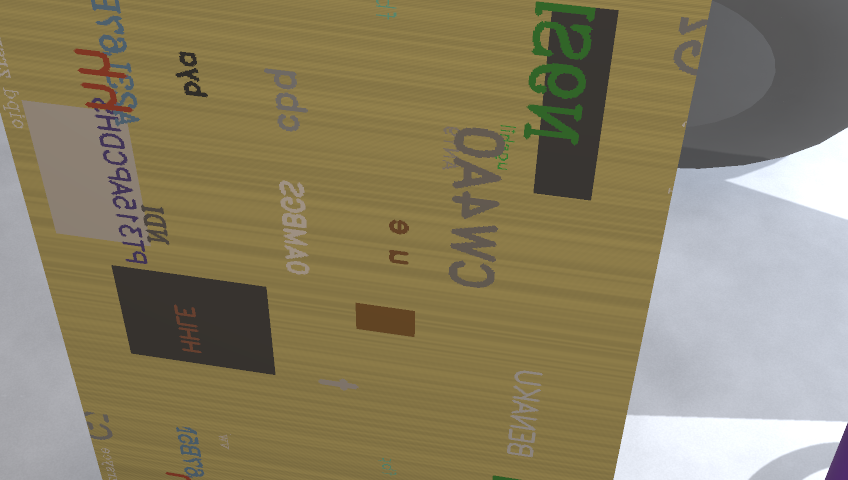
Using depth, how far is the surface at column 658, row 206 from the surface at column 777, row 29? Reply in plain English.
Close to 43.7 centimetres.
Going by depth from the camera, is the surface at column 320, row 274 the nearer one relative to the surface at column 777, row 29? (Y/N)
Y.
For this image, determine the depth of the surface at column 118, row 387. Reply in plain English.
Roughly 40.2 centimetres from the viewpoint.
